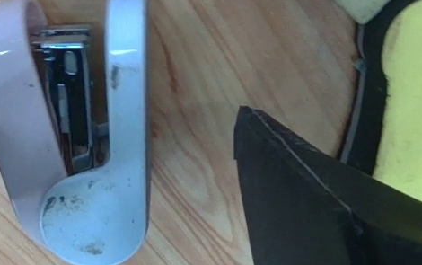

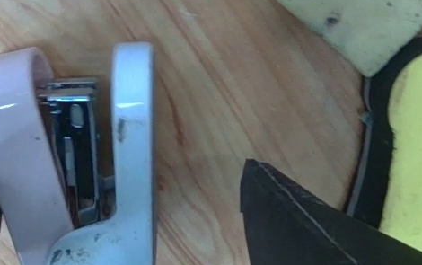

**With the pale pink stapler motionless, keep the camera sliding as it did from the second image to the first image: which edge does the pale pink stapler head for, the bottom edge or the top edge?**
the top edge

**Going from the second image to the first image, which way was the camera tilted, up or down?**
down

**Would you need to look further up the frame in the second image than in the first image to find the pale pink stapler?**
no

